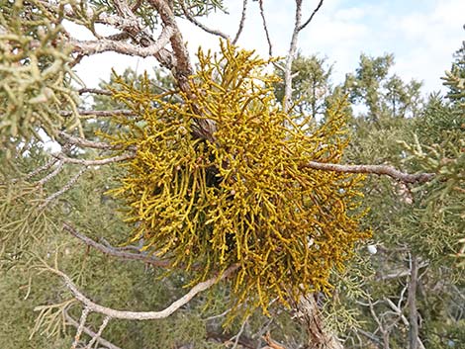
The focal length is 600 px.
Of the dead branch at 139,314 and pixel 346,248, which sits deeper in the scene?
pixel 346,248
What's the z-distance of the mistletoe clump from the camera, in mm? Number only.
807
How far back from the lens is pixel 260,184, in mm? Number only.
811
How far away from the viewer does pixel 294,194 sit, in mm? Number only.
861
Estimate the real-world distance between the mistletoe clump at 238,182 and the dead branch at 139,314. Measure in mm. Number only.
217
